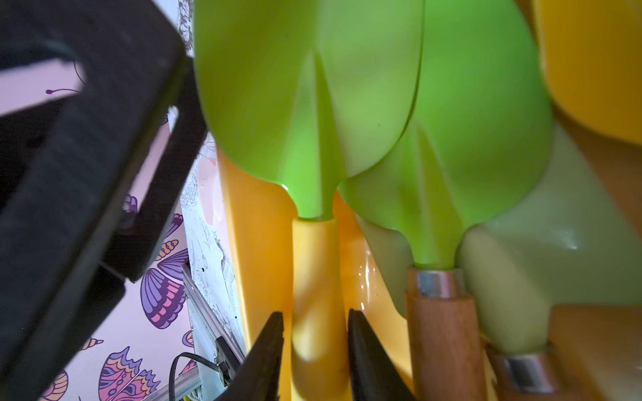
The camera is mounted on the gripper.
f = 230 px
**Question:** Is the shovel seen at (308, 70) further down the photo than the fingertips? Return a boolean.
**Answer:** false

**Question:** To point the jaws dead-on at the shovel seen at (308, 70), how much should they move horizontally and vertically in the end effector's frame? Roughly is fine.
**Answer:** 0.00 meters to the left, 0.09 meters up

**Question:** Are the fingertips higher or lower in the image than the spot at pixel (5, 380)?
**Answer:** higher

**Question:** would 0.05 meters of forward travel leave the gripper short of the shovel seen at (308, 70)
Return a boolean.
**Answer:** false

